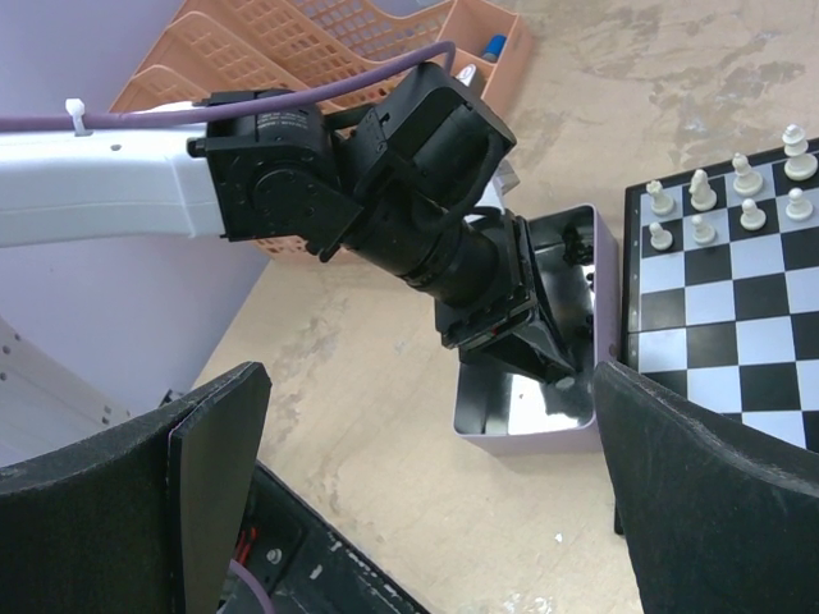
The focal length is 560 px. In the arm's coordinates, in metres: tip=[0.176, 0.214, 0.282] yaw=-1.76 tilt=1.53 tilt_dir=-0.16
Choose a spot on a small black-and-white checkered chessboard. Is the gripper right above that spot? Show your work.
Small black-and-white checkered chessboard: at (796, 322)
Going straight down, the gripper lands at: (693, 556)
Gap right in the picture ≈ 0.099 m
Gap up in the picture ≈ 0.123 m
Picture right, in the arm's axes = (cos(yaw), sin(yaw)) = (cos(-1.76), sin(-1.76)) = (-0.188, -0.982)
Picture up, in the arm's axes = (-sin(yaw), cos(yaw)) = (0.982, -0.188)
Move = gap right × picture right + gap up × picture up = 0.099 × (-0.188, -0.982) + 0.123 × (0.982, -0.188) = (0.102, -0.120) m
New position = tip + move = (0.176, 0.214) + (0.102, -0.120) = (0.278, 0.094) m
Length of the move = √(0.102² + (-0.120)²) = 0.157 m
Lined up (within 0.02 m)? 0.157 ≥ 0.02, so no
